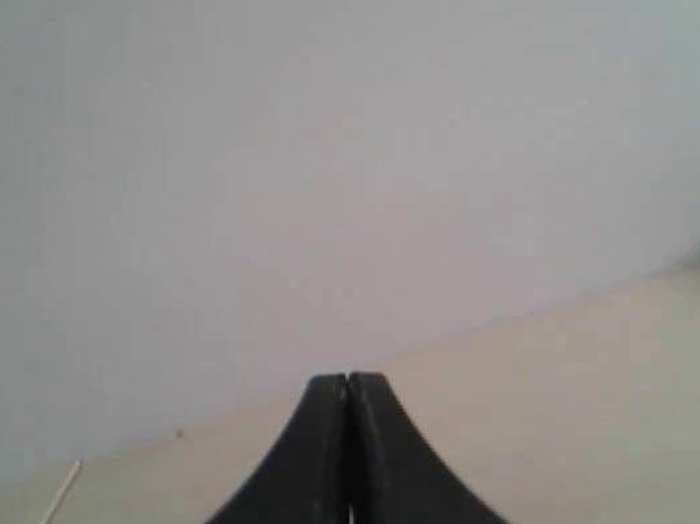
The actual distance between the spot at (8, 243) and the spot at (304, 321) is close to 0.29 meters.
The depth of the spot at (8, 243) is 0.61 meters.
The distance between the lens and the spot at (304, 321) is 0.68 meters.
The image puts the spot at (61, 431) at a depth of 0.70 meters.
The spot at (314, 244) and the spot at (470, 219) are 0.16 meters apart.
The depth of the spot at (470, 219) is 0.65 meters.
As the crow flies, the spot at (549, 112) to the spot at (61, 431) is 0.59 meters.
